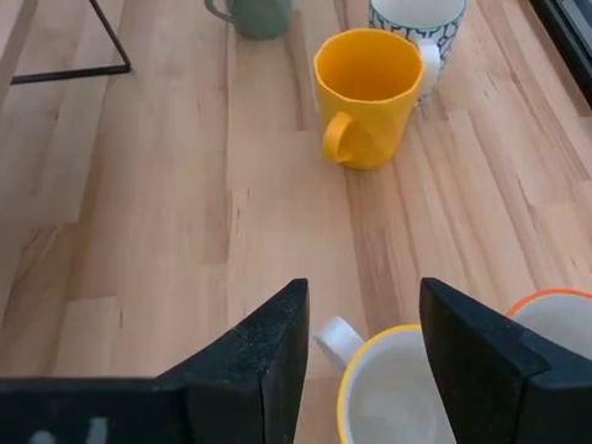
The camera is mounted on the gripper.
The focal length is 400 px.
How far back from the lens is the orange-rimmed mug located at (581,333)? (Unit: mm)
About 212 millimeters.
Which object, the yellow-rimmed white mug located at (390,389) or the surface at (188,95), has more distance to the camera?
The surface at (188,95).
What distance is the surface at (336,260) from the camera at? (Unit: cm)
About 34.8 centimeters.
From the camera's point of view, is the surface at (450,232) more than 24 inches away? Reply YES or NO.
NO.
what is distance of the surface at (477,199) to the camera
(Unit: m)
About 0.364 meters.
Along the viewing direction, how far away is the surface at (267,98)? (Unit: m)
About 0.448 meters.
